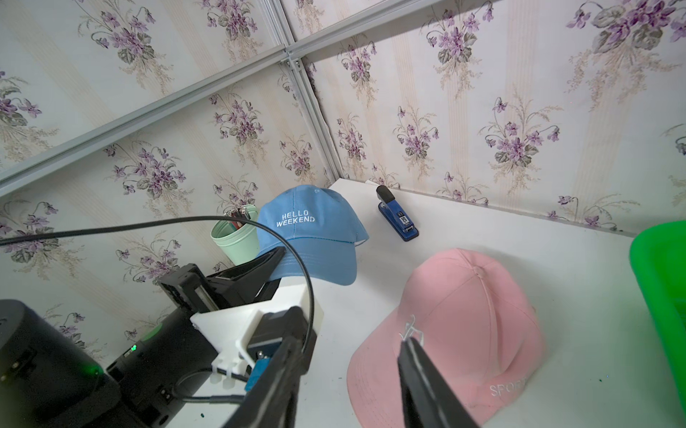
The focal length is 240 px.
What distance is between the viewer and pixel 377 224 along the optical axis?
604 mm

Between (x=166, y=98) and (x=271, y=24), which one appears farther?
(x=271, y=24)

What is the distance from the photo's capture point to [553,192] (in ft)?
1.460

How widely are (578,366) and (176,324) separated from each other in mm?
431

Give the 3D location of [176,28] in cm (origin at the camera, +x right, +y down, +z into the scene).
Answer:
(-35.6, -37.0, 51.8)

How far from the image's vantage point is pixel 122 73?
480mm

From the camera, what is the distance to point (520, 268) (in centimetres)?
40.0

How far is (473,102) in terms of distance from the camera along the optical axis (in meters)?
0.460

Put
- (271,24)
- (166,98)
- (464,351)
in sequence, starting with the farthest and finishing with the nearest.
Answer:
1. (271,24)
2. (166,98)
3. (464,351)

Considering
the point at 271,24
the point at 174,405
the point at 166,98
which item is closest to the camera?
the point at 174,405

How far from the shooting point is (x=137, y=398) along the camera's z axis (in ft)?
0.513

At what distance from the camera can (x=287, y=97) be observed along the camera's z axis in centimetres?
71.5

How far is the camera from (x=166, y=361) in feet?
0.562

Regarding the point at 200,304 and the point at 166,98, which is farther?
the point at 166,98

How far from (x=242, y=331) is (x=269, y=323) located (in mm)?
17

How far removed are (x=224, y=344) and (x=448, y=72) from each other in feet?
1.735

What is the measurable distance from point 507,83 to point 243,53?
59.3 centimetres

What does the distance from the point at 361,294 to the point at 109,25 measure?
0.671 metres

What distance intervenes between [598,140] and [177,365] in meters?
0.582

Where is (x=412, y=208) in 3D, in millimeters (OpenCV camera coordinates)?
(173, -12, 600)

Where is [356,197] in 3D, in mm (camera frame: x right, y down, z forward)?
(42, -46, 721)

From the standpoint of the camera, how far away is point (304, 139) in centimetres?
78.1

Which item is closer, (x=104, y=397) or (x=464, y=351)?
(x=104, y=397)
